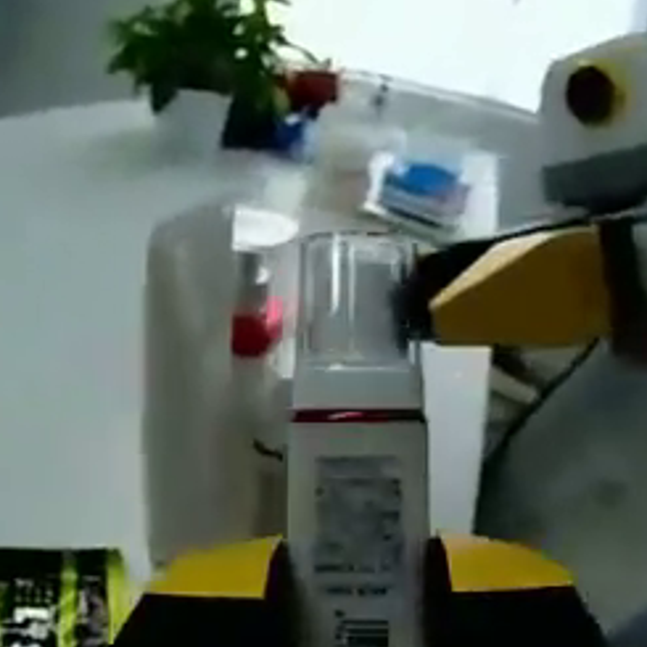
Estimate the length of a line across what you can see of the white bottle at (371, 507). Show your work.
True size: about 2.8 cm
Opposite edges: (289, 507), (429, 507)
Size in pixels = 429 - 289 = 140 px
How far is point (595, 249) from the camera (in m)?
0.121
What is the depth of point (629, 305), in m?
0.127
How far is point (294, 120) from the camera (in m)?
1.123
